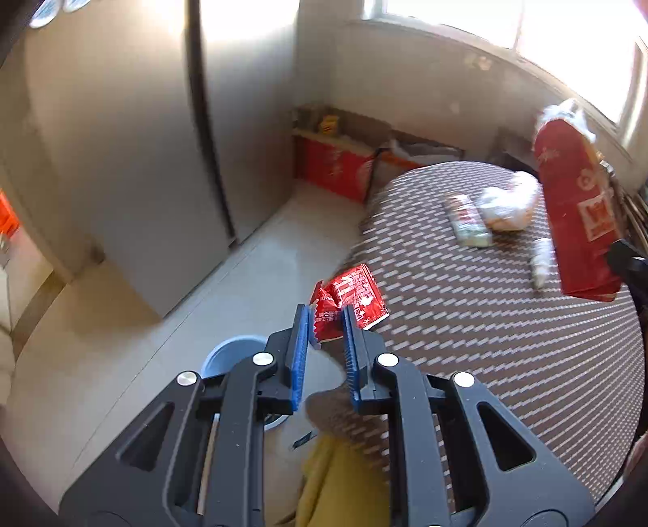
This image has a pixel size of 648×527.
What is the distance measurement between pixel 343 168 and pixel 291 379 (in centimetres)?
122.5

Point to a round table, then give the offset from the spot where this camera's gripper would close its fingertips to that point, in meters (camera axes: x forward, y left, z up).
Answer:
(506,332), offset (0.019, -0.140, -0.027)

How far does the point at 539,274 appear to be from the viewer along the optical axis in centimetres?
18.4

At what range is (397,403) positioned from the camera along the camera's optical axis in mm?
59

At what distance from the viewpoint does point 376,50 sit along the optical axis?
87.4 centimetres

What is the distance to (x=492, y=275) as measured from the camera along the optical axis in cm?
18.6

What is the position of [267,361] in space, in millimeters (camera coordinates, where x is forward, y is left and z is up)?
(78, 20, -37)

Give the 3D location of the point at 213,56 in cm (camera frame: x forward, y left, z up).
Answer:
(46.8, 29.9, 52.2)

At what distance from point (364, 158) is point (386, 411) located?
1135mm

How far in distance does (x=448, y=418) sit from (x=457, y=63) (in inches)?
48.44

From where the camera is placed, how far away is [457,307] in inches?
6.45

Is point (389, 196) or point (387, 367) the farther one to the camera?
point (389, 196)

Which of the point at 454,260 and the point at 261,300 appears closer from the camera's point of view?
the point at 454,260

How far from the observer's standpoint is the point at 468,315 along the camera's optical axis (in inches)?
6.28

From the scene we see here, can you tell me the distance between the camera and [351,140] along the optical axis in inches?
48.74

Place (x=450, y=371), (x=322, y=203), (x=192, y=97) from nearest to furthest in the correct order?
(x=450, y=371)
(x=192, y=97)
(x=322, y=203)

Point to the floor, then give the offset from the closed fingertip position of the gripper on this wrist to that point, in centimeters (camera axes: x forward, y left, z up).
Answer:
(227, 276), offset (83.4, 39.7, -6.4)

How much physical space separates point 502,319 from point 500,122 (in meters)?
1.11

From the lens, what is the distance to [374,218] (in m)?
0.23

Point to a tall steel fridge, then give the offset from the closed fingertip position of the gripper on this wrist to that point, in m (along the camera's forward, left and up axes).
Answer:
(134, 161), offset (0.319, 0.464, 0.254)

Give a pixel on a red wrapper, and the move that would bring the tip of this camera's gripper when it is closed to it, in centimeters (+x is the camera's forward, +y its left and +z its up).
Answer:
[348, 298], offset (1.7, -1.4, 0.7)
